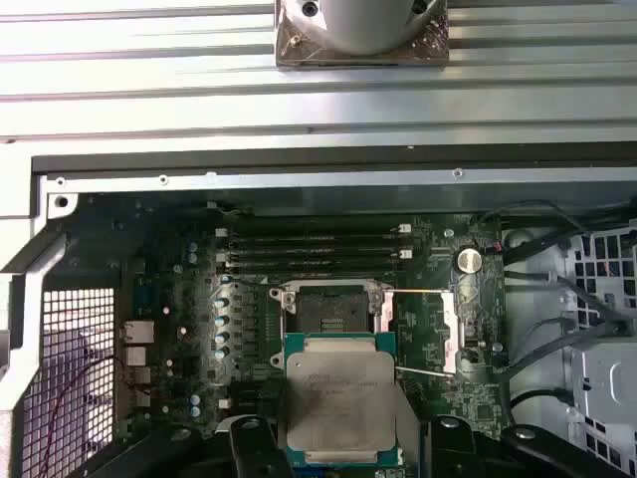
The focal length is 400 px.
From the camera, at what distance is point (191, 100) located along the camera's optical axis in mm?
369

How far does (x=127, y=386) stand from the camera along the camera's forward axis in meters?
0.31

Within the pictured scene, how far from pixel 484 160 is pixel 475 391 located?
21.5 centimetres

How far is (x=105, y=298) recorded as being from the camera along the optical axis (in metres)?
0.28

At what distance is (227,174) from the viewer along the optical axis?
18.6 centimetres

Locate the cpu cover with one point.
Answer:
(450, 329)

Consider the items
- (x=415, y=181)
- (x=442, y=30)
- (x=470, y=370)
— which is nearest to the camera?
(x=415, y=181)

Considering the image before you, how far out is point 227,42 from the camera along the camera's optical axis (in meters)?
0.37

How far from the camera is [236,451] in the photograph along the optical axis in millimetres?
92

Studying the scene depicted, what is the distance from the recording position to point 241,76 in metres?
0.37

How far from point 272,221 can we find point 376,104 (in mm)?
147

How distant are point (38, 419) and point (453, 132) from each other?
0.37 meters

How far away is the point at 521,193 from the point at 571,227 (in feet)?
0.34

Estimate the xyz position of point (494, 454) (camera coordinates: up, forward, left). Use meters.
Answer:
(-0.056, 0.104, -0.047)

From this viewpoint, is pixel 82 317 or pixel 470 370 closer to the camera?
pixel 82 317

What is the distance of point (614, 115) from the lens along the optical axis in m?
0.35

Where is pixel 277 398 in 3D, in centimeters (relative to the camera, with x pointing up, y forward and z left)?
(-5.5, 13.9, 1.4)
